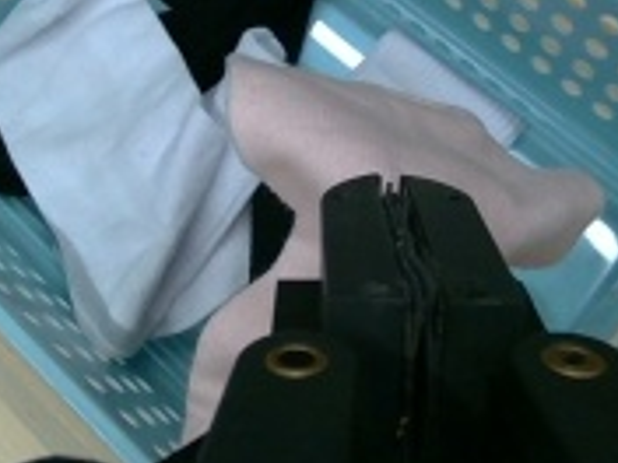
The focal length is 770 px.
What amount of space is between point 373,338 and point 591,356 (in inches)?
0.83

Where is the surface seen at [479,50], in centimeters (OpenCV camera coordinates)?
(7.2, -7.7, 31.9)

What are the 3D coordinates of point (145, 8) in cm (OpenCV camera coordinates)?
(-7.0, -9.6, 32.5)

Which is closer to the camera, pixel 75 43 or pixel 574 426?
pixel 574 426

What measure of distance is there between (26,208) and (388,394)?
0.890ft

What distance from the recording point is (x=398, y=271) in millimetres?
83

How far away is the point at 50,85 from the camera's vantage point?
1.060 ft

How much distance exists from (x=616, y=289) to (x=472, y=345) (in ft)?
0.74

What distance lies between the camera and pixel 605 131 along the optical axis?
29.9cm

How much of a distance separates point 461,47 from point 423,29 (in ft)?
0.06

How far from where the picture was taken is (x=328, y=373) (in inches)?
2.74

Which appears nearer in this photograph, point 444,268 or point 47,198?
point 444,268

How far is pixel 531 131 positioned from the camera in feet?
1.02

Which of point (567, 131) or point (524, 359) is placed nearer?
point (524, 359)

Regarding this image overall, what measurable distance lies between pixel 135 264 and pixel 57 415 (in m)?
0.07

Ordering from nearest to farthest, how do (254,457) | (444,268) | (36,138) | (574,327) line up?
(254,457), (444,268), (574,327), (36,138)

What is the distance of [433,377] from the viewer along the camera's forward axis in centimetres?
7.9

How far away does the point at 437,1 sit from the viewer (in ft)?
1.03

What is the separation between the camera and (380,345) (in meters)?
0.08

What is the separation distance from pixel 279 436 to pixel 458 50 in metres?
0.29

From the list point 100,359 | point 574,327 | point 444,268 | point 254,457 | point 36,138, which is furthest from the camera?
point 36,138

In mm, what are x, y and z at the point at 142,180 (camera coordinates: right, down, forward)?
(-62, -19, 285)

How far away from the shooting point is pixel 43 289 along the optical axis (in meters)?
0.28
